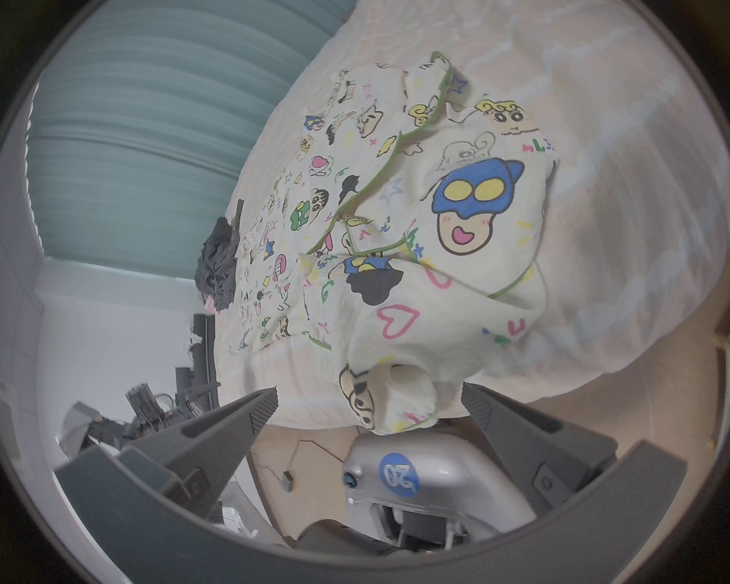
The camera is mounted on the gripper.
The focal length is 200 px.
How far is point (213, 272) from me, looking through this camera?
665 mm
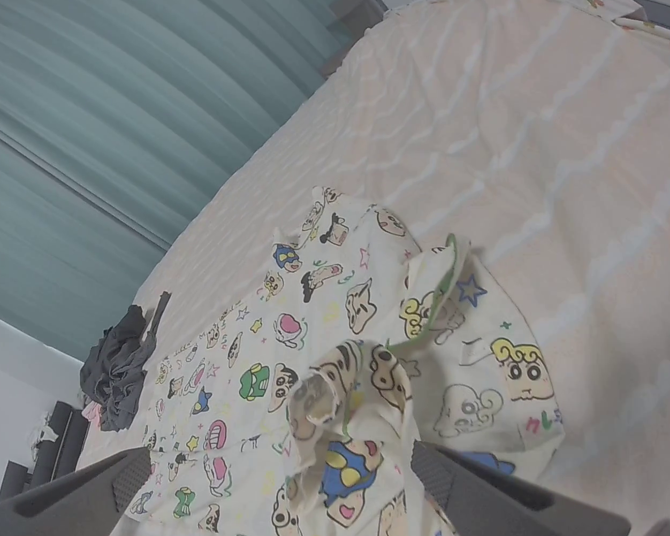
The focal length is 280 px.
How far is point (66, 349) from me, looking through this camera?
1665 mm
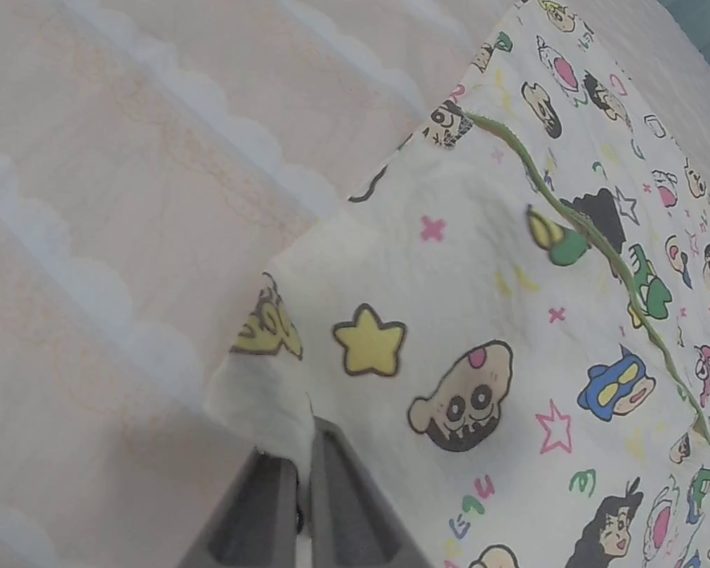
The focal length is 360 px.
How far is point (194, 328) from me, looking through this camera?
105 mm
